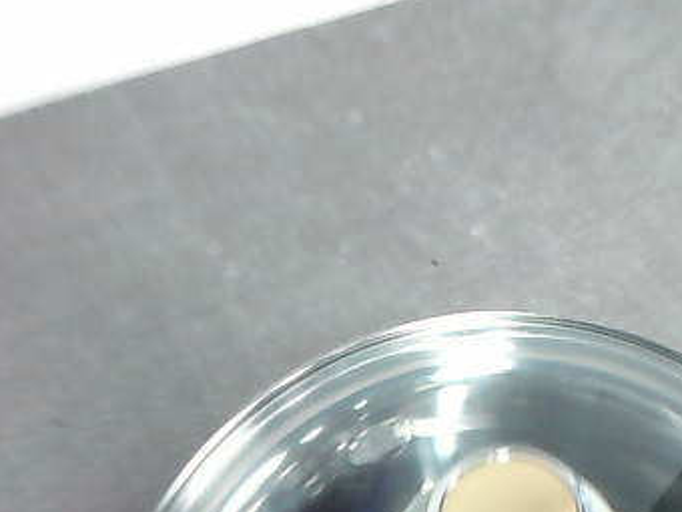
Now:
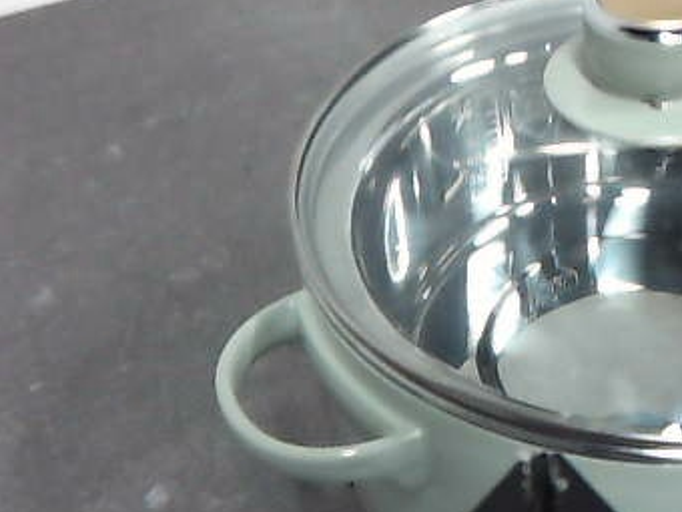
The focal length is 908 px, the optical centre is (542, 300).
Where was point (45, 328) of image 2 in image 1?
out of view
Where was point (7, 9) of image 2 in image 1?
out of view
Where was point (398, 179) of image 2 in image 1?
out of view
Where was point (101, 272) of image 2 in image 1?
out of view
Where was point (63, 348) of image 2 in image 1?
out of view
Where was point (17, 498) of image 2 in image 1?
out of view
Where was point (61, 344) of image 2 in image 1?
out of view
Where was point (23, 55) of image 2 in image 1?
out of view
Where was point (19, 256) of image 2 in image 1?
out of view
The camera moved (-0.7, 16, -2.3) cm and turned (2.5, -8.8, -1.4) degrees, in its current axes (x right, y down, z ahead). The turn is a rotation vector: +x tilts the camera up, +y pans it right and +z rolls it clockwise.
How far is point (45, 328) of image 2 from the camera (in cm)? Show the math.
In image 1: out of view, so can't triangulate
Depth ≈ 45.7 cm
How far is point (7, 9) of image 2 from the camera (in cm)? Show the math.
In image 1: out of view, so can't triangulate
Depth ≈ 68.9 cm
